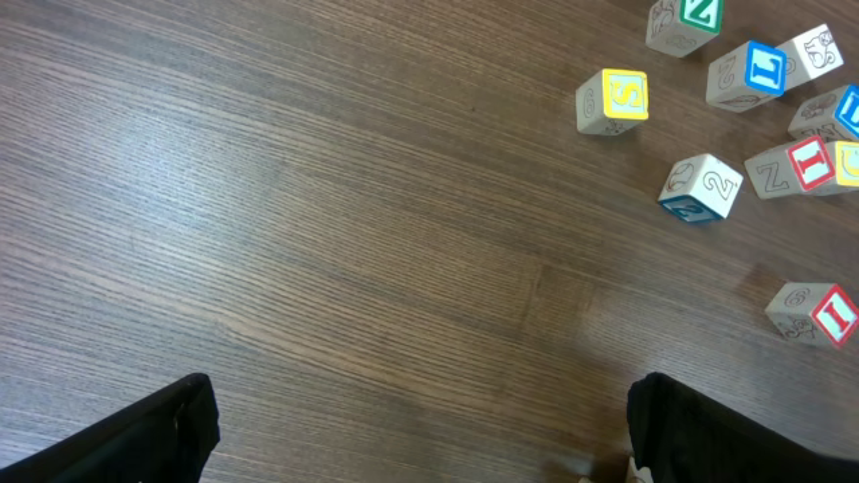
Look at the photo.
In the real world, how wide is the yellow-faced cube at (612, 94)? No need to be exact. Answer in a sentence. That'd be about 4 centimeters.
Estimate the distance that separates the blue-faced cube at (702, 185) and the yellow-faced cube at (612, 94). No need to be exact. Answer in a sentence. They're about 8 centimeters apart.
